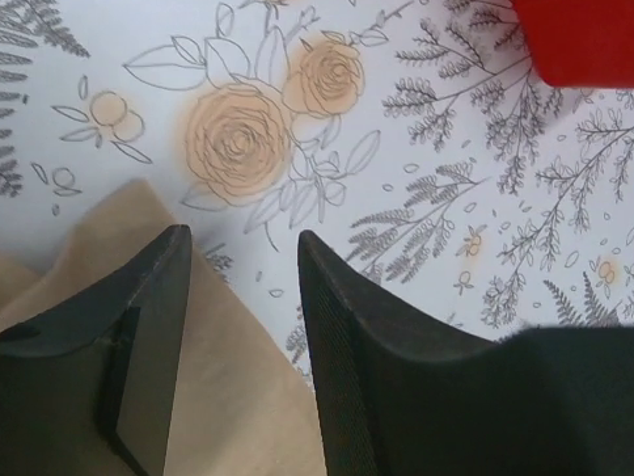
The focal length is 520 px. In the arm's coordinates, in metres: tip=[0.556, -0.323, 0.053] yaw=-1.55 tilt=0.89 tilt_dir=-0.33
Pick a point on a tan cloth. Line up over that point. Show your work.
Tan cloth: at (245, 428)
Spot straight below the gripper: (212, 226)
Error right in the picture ≈ 0.013 m
Error up in the picture ≈ -0.073 m
Picture right, in the arm's axes = (cos(yaw), sin(yaw)) = (cos(-1.55), sin(-1.55)) = (0.021, -1.000)
Picture up, in the arm's axes = (-sin(yaw), cos(yaw)) = (1.000, 0.021)
Move = error right × picture right + error up × picture up = 0.013 × (0.021, -1.000) + (-0.073) × (1.000, 0.021) = (-0.073, -0.015) m
Goal = tip + move = (0.556, -0.323) + (-0.073, -0.015) = (0.483, -0.338) m
Distance to move = √((-0.073)² + (-0.015)²) = 0.075 m
Lined up already (within 0.02 m)? 0.075 ≥ 0.02, so no
